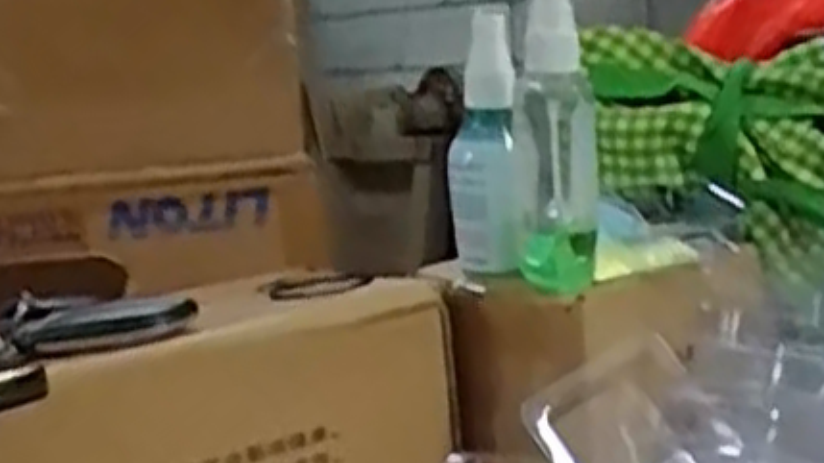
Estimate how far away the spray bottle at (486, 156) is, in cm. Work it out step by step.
Endpoints: (479, 5), (483, 276)
Physical span ≈ 12.1 cm
Span in pixels = √((483 - 479)² + (276 - 5)²) = 271 px
Focal length ≈ 1320 px
Distance = focal length · physical span / span in pixels = 1320 · 12.1 / 271 = 58.9 cm
